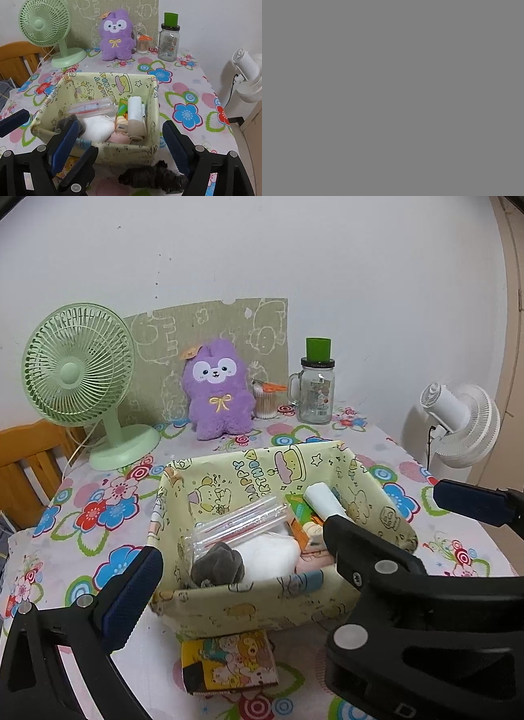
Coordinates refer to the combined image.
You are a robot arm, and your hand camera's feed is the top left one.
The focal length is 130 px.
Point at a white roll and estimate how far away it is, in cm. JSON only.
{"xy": [135, 107], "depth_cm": 23.2}
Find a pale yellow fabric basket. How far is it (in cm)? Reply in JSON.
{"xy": [54, 99], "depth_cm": 22.9}
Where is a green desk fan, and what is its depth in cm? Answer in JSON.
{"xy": [45, 21], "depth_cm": 33.8}
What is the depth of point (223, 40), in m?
0.496
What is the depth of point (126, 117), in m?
0.234
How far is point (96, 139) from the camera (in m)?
0.225
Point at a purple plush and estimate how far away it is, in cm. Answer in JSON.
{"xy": [116, 36], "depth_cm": 46.7}
